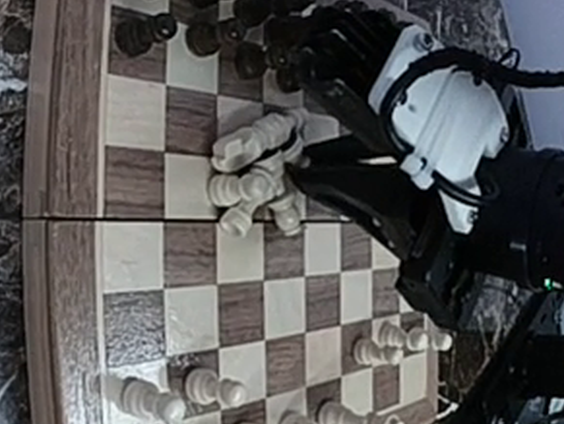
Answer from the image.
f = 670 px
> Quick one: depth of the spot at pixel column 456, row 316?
0.279 metres
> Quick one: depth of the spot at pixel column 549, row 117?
0.691 metres
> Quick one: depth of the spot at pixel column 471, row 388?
0.544 metres
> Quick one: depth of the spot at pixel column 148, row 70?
0.277 metres
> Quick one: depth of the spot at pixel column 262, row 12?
0.308 metres
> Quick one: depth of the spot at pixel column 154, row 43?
0.255 metres
